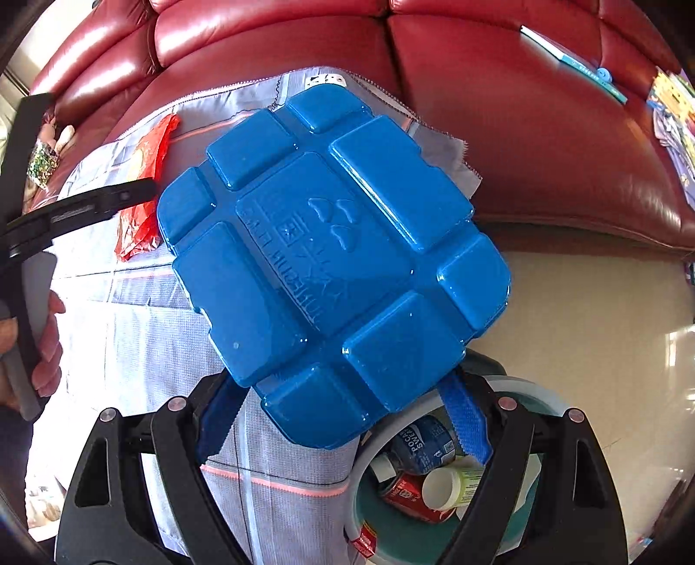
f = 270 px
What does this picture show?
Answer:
A black gripper holds a blue plastic object with raised panels in front of a sofa partly covered by a cloth, with a tub of bottles below.
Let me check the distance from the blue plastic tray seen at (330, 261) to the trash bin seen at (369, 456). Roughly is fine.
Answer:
Just about 18 centimetres.
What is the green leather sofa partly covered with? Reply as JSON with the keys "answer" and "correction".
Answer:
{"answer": "a greyish-blue cloth with stripes", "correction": "The sofa is dark red, not green."}
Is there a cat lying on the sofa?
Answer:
No, there is no cat on the sofa.
